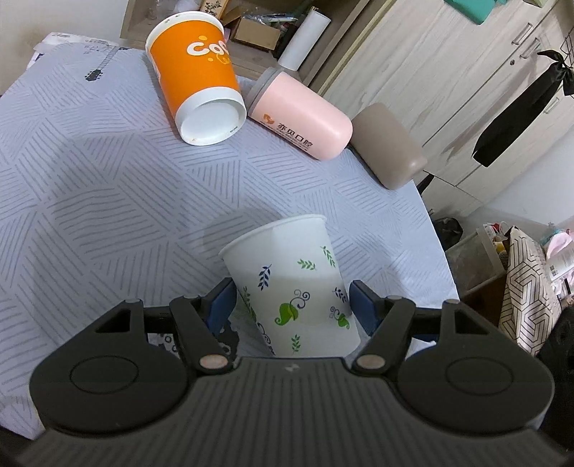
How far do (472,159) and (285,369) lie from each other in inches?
42.61

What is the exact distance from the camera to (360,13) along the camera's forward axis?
1.506 ft

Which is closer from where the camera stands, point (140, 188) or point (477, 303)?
point (140, 188)

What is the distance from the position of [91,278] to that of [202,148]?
0.477ft

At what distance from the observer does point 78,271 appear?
121mm

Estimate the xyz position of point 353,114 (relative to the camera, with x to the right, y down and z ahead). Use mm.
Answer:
(163, -279, 643)

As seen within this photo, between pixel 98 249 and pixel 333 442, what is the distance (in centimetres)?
16.3

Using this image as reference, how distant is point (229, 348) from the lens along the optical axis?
15.0cm

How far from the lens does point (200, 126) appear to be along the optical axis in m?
0.20

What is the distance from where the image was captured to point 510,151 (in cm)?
81.6

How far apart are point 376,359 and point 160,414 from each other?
0.05 m

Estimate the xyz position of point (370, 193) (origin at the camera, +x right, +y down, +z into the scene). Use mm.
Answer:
(99, -36, 323)

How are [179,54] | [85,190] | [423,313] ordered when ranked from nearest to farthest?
[423,313] < [85,190] < [179,54]

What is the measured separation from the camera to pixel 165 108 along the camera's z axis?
0.738ft

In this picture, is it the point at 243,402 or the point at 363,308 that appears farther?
the point at 363,308

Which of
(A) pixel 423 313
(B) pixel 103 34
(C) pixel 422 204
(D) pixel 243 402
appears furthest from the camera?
(B) pixel 103 34

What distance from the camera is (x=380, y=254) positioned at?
10.66 inches

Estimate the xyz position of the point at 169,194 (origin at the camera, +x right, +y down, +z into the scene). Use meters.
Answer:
(-0.090, -0.021, 0.184)

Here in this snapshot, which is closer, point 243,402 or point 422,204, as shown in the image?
point 243,402

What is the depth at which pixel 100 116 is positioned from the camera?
7.11 inches

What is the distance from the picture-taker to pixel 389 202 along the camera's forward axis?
1.109 feet

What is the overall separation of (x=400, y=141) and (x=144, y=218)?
0.30 metres

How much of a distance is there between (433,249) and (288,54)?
57.8 cm
